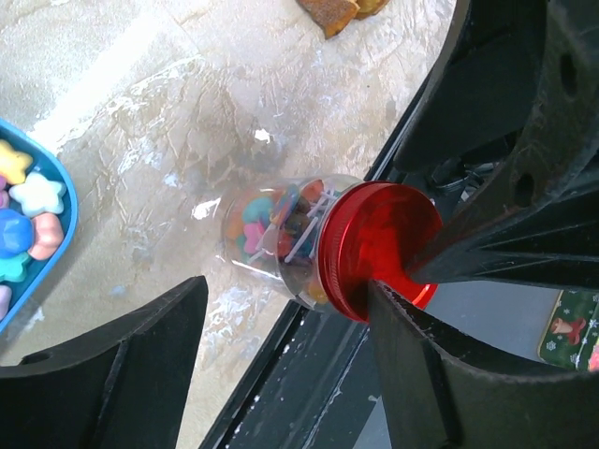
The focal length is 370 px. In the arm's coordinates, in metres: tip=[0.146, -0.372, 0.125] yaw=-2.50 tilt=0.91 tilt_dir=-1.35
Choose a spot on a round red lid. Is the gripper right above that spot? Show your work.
Round red lid: at (381, 222)
Where the gripper would land: (212, 257)
Gap right in the picture ≈ 0.036 m
Gap up in the picture ≈ 0.027 m
Picture right, in the arm's axes = (cos(yaw), sin(yaw)) = (cos(-2.50), sin(-2.50)) = (-0.801, -0.598)
Picture up, in the arm's axes = (-sin(yaw), cos(yaw)) = (0.598, -0.801)
Move = gap right × picture right + gap up × picture up = 0.036 × (-0.801, -0.598) + 0.027 × (0.598, -0.801) = (-0.013, -0.043) m
New position = tip + move = (0.146, -0.372) + (-0.013, -0.043) = (0.133, -0.415) m
Length of the move = √((-0.013)² + (-0.043)²) = 0.045 m
Lined up (within 0.02 m)? 0.045 ≥ 0.02, so no
